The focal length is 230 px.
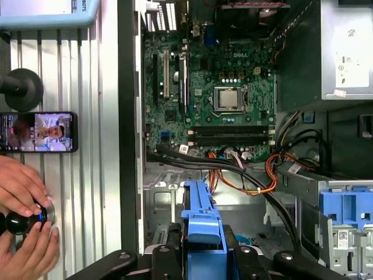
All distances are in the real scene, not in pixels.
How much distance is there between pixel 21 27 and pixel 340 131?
2.004 ft

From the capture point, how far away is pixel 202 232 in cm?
12.4

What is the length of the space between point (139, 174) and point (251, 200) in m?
0.26

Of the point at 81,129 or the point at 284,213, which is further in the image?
the point at 81,129

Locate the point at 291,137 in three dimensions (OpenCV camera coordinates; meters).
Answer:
(0.199, -0.009, 0.435)

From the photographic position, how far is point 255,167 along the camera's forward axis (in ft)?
1.42

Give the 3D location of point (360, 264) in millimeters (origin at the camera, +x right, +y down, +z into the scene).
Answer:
(224, 156, 293)

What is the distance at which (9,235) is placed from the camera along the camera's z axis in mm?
413

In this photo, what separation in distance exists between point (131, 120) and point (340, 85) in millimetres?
269

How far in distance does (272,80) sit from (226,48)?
106mm

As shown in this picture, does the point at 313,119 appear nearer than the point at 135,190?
No

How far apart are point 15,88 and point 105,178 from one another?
0.753ft

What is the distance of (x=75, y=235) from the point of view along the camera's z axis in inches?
17.96

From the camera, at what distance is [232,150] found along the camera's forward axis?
417 mm

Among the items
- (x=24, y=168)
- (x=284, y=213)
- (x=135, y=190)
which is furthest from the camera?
(x=24, y=168)

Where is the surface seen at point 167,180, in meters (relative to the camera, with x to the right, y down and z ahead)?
(-0.028, 0.054, 0.332)

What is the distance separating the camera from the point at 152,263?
0.322ft

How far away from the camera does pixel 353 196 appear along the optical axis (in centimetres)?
28.5

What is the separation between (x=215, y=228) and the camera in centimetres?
12.8

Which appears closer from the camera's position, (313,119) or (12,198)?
(12,198)

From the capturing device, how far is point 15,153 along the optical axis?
450 millimetres

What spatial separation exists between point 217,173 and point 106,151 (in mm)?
224

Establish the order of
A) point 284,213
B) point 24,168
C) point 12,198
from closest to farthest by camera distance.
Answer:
point 284,213 → point 12,198 → point 24,168
